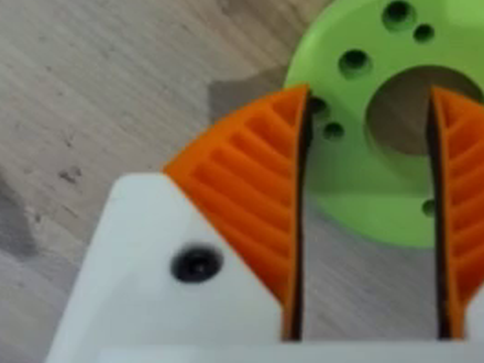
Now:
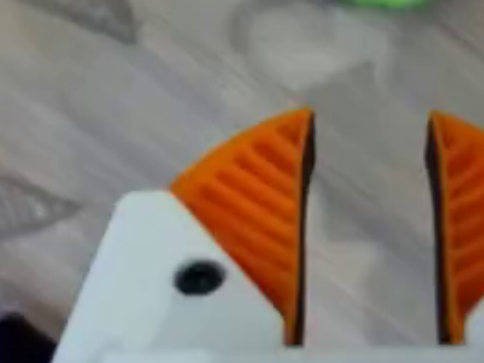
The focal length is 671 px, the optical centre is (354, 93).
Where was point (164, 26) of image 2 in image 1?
[69, 223]
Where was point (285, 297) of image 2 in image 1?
on the gripper
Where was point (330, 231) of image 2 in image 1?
out of view
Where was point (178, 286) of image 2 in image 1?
on the gripper
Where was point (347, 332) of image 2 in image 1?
out of view
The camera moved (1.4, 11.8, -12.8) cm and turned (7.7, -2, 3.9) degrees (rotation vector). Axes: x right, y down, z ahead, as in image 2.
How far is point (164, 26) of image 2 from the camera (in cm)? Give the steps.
Same point in image 1: (69, 223)
Lens distortion: small
Corrected for the turn = (69, 223) rotated by (-7.7, 2, -3.9) degrees = (99, 336)
Disparity in y = 336 - 26 = 310 px
Pixels from centre = 336 - 93 = 243 px
Depth = (focal length * move down - pixels from centre * move ahead) / disparity = (671 * 11.8 - 243 * (-12.8)) / 310 = (7917.8 - (-3110.4)) / 310 = 11028.2 / 310 = 35.6 cm
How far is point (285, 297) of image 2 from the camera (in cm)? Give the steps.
Same point in image 1: it moves with the camera, so can't triangulate
Depth by eye ~ 13.5 cm
